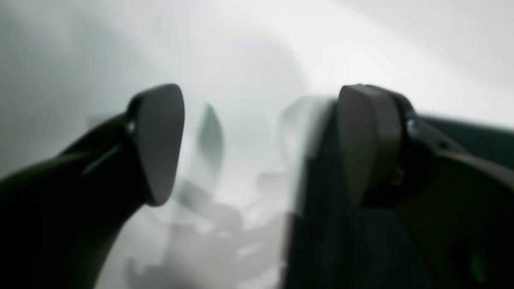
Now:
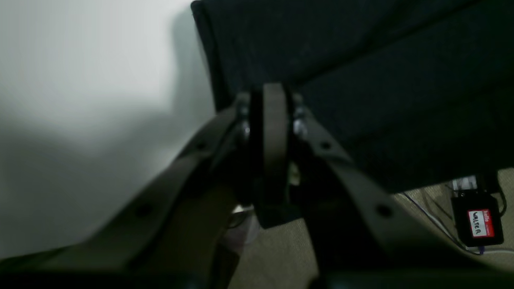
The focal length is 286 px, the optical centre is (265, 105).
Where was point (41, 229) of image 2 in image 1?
out of view
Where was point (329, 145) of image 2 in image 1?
on the gripper
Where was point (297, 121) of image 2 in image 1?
on the gripper
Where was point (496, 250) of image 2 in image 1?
out of view
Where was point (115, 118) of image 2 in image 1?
out of view
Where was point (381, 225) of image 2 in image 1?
on the gripper
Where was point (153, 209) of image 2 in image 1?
on the gripper
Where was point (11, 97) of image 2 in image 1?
out of view
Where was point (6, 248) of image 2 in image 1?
out of view
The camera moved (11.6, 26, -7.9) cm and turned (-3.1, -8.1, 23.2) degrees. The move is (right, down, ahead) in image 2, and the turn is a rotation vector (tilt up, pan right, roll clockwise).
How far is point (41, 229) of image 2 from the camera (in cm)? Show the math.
In image 1: out of view, so can't triangulate
Estimated depth ~ 26.1 cm
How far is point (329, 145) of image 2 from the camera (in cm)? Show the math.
In image 1: it moves with the camera, so can't triangulate
Estimated depth ~ 8.6 cm
